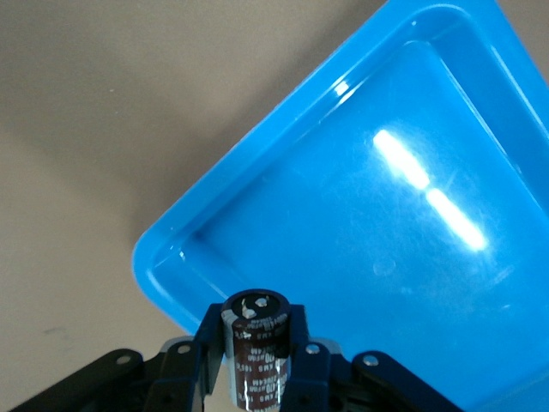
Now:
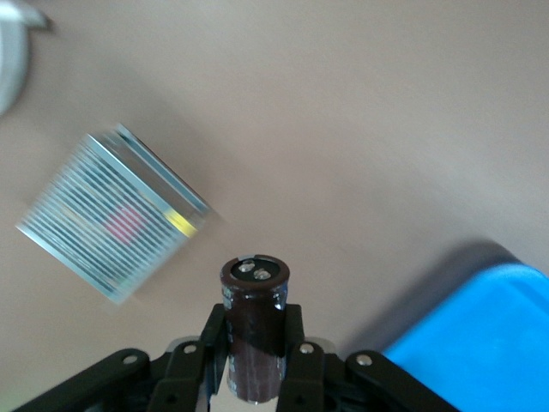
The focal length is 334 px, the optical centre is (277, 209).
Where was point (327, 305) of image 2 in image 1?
[164, 72]
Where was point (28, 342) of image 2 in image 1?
out of view
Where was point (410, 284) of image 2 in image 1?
[295, 50]
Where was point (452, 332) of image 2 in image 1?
[353, 152]
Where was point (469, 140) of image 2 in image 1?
out of view
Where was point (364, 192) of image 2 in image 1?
out of view
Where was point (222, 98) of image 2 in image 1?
out of view
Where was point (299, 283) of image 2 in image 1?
[121, 21]
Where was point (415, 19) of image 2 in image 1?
out of view
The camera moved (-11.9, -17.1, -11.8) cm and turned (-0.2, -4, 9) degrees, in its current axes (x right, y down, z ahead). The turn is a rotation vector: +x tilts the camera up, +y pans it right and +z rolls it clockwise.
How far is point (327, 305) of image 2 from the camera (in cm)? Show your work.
Same point in image 1: (164, 72)
Lens distortion: small
Without the rotation = (164, 72) rotated by (0.2, 4, -9) degrees = (170, 91)
Parallax in y = 91 - 305 = -214 px
Pixels from centre = 91 - 209 = -118 px
Depth = (focal length * move down - pixels from centre * move ahead) / parallax = (334 * (-17.1) - (-118) * (-11.8)) / (-214) = (-5711.4 - 1392.4) / (-214) = -7103.8 / (-214) = 33.2 cm
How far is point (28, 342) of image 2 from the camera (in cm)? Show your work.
Same point in image 1: out of view, so can't triangulate
Estimated depth ~ 36.3 cm
